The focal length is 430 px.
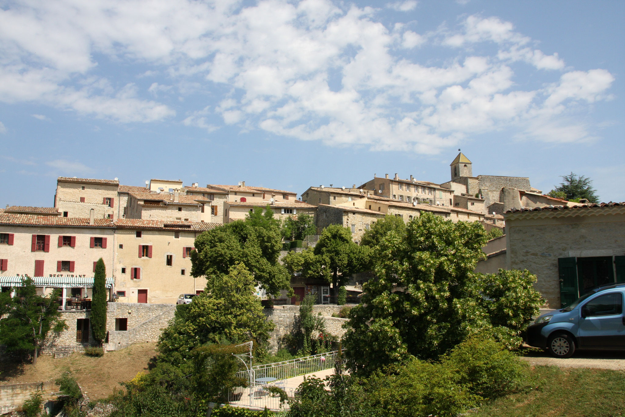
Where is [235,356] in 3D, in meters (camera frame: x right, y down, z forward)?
(-3.94, 7.58, 21.89)

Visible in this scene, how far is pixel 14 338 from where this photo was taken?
27.8 metres

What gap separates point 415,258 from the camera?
14.7 meters

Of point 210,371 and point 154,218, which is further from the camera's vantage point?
point 154,218

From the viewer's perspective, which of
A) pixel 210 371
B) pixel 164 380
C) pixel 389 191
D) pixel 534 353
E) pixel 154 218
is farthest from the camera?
pixel 389 191

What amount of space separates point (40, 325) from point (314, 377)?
23.6 meters

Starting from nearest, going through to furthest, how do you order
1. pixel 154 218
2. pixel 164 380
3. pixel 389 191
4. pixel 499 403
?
pixel 499 403
pixel 164 380
pixel 154 218
pixel 389 191

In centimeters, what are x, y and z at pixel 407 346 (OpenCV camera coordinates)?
(322, 466, 1448)

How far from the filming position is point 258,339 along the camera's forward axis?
29.0m

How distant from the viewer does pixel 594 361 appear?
11852 mm

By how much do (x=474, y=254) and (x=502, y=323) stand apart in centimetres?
243

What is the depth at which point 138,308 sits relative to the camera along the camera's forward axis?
32.9 m

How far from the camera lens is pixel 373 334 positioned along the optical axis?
14477mm

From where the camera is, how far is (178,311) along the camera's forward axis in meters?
30.7

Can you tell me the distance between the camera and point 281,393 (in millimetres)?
16453

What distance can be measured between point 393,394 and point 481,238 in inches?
264

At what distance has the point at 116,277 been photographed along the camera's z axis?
36.7 m

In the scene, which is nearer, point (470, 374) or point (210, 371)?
point (470, 374)

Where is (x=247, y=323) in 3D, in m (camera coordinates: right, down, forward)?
(-4.28, 7.59, 28.41)

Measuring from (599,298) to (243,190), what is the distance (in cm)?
5404

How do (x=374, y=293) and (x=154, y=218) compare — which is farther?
(x=154, y=218)

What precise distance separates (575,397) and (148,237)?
35129 millimetres

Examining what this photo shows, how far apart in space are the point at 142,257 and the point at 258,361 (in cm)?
1650
